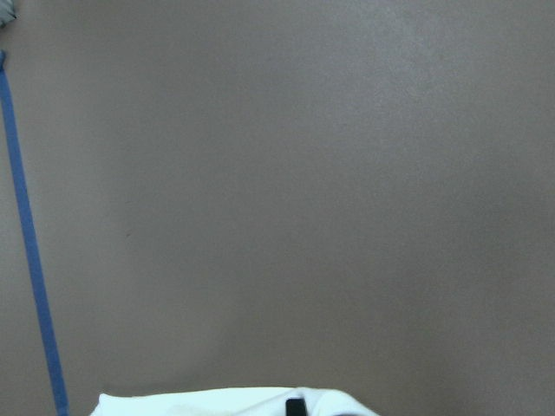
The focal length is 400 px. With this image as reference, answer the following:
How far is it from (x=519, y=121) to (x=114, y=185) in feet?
0.802

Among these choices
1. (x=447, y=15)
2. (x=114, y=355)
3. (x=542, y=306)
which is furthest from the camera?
(x=114, y=355)

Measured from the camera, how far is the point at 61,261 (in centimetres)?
27.0

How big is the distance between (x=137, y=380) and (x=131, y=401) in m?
0.012

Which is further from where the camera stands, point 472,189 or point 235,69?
point 235,69

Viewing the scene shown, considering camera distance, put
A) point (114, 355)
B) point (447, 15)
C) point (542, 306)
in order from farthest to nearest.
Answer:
point (114, 355) > point (447, 15) > point (542, 306)

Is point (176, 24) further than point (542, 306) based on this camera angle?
Yes

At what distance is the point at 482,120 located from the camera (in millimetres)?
214

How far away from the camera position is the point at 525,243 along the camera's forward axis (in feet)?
0.660

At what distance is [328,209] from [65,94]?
0.207m

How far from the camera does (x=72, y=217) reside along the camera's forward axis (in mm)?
272

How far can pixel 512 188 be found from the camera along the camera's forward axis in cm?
20.6

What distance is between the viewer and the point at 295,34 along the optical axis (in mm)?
248

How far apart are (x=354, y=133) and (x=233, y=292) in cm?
11.6

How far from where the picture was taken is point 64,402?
256 mm

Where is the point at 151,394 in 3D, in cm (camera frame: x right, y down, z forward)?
(-7.6, 11.3, 24.1)

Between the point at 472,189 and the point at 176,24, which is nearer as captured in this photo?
the point at 472,189

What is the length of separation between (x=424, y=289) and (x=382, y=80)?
0.390 ft

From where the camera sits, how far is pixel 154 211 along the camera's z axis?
0.843ft

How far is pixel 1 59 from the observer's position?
30.4 centimetres

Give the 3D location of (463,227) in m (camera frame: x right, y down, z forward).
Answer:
(0.096, 0.011, 0.209)

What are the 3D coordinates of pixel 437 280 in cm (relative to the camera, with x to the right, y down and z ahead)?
(8.3, 3.8, 20.9)

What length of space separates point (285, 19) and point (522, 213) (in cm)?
17.6
